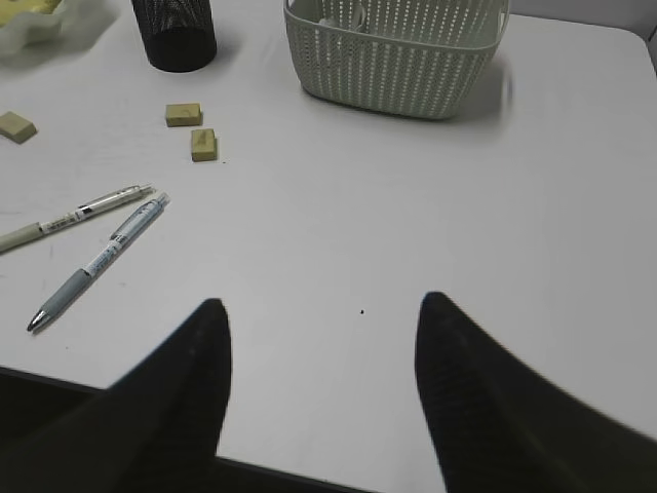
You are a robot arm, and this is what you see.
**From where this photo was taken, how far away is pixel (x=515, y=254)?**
410 mm

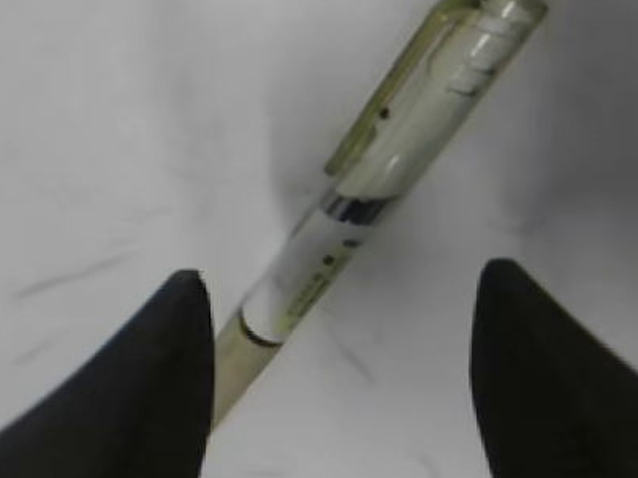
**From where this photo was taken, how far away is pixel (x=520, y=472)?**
101 mm

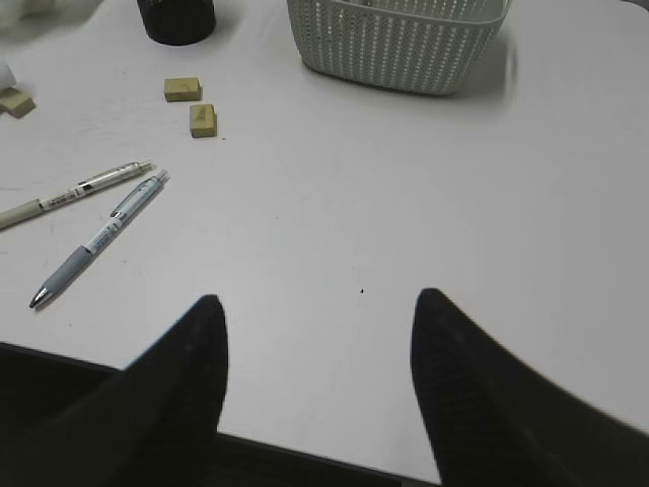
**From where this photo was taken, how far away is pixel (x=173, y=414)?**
80 mm

